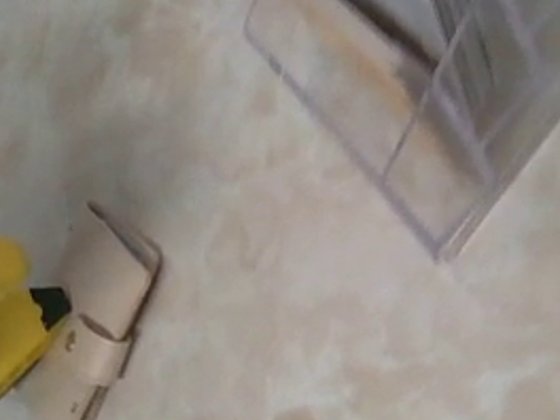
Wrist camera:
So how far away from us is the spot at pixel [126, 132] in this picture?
45.4 centimeters.

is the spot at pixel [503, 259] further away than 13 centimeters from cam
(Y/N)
Y.

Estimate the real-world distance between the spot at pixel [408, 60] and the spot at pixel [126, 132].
25.2 centimeters.

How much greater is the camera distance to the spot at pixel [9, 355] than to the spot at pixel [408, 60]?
18.5 centimeters.

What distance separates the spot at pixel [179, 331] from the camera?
37.3 centimeters.

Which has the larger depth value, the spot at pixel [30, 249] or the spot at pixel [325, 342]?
The spot at pixel [30, 249].

